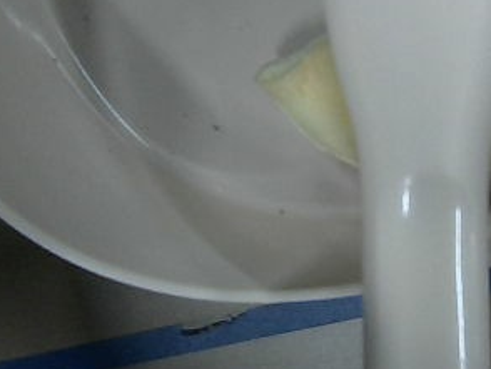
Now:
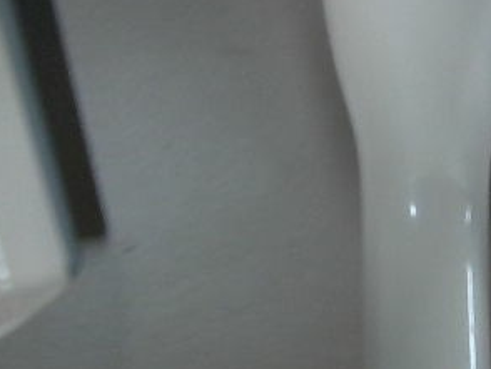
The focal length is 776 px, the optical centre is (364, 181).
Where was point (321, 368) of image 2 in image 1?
out of view
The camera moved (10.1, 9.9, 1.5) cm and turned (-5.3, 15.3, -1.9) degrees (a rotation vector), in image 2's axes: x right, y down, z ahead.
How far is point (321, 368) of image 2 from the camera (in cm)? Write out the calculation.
Same point in image 1: out of view, so can't triangulate
Depth ≈ 26.0 cm
